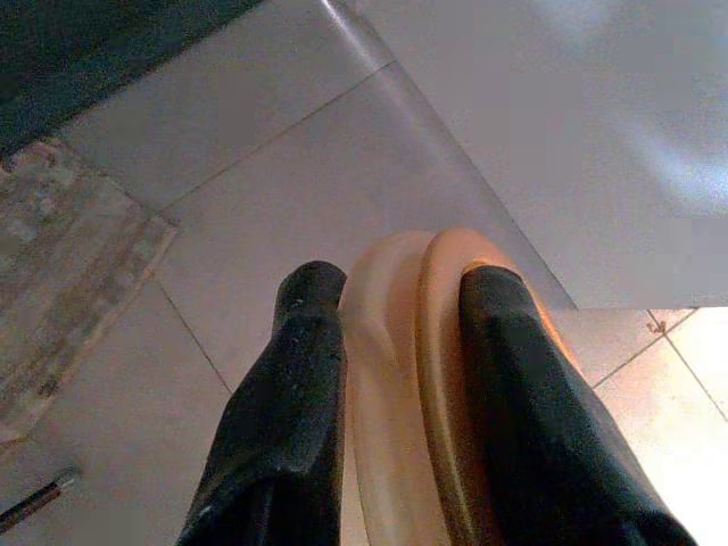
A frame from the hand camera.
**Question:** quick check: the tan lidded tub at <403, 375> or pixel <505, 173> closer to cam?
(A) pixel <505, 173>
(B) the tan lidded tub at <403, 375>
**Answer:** (B)

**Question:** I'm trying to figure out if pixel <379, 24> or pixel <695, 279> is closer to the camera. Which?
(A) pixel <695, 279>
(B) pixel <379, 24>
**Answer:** (A)

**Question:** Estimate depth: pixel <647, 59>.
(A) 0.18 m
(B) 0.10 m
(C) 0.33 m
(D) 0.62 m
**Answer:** (C)

